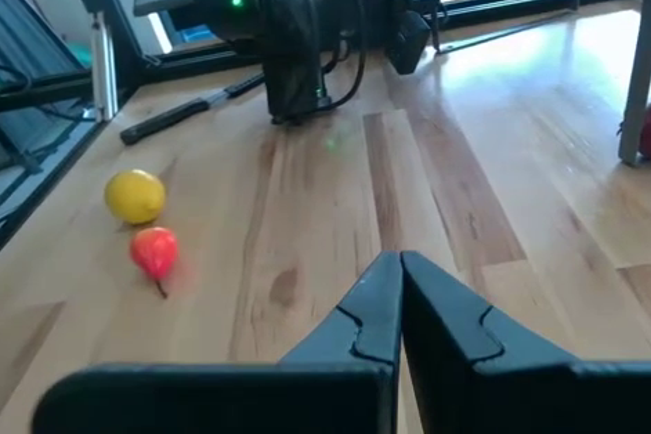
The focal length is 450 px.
If the camera panned right, would the lemon's distance from the centre of the view grow? yes
If you cut the photo in half but wanted to keep the lemon, which half would you keep, left or right? left
